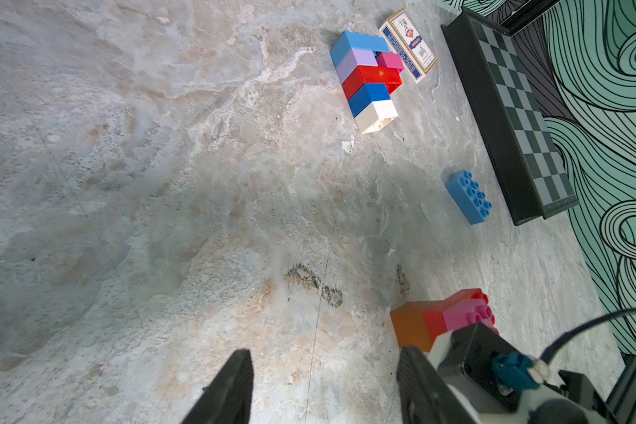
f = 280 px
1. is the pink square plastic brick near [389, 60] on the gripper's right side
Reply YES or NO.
YES.
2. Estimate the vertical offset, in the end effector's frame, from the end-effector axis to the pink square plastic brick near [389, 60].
Up by 78 millimetres.
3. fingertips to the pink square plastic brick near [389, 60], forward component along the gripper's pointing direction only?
302 millimetres.
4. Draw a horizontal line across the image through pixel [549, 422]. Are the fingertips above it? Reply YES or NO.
YES.
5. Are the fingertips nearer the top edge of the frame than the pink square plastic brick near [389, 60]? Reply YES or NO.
NO.
